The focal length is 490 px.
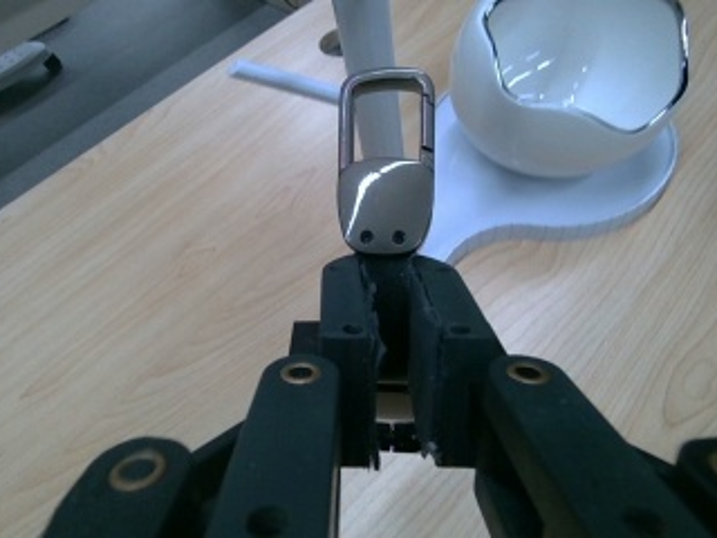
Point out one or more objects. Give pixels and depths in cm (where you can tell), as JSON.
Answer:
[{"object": "polished metal key clip", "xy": [382, 171]}, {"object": "glossy white bowl", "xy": [581, 84], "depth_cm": 33.9}]

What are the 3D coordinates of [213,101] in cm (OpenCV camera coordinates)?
(-13.3, -15.3, 44.0)

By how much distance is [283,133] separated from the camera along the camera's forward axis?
40.4cm

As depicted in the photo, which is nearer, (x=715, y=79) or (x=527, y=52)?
(x=527, y=52)

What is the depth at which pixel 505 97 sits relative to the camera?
0.262 m

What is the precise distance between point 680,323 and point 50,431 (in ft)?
1.222

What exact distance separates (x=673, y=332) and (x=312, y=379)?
0.888ft

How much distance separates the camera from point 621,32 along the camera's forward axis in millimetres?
313

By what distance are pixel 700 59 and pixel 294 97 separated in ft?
1.065

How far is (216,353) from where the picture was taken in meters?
0.301

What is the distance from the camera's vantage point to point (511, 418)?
0.065 m

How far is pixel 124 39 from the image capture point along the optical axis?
1.608 metres

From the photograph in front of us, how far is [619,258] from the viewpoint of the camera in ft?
0.992

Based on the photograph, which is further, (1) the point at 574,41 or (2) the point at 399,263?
(1) the point at 574,41

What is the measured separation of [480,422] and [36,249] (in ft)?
1.307

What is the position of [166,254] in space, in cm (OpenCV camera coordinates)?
(-14.0, -1.1, 34.9)

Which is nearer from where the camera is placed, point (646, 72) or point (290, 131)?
point (646, 72)

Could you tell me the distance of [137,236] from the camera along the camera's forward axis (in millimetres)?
362
